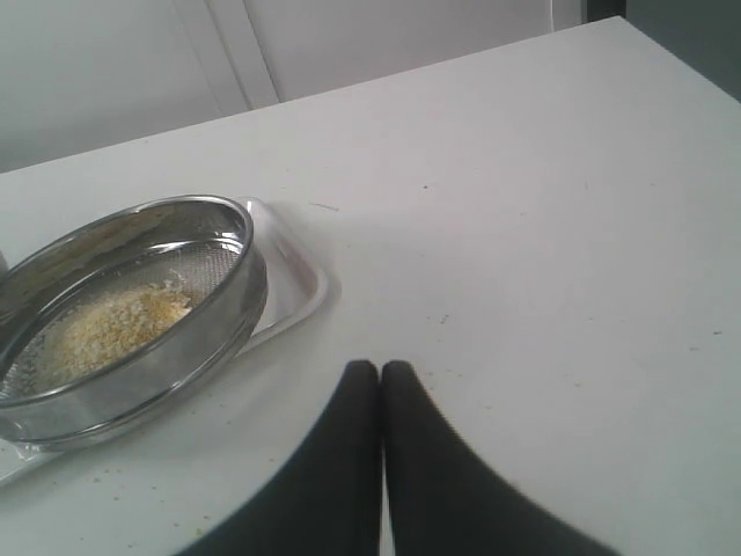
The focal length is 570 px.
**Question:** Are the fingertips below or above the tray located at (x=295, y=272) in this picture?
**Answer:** The fingertips appear below the tray located at (x=295, y=272) in the picture.

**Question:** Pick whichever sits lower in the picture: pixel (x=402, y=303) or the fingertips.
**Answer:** The fingertips are lower in the picture.

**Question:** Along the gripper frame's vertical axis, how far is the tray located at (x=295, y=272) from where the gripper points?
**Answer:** You'd move 8.6 cm down.

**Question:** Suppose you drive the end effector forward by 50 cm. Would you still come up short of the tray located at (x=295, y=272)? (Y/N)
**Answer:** N

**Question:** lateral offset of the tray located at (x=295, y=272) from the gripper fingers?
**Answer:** For the tray located at (x=295, y=272): 5.2 cm left.

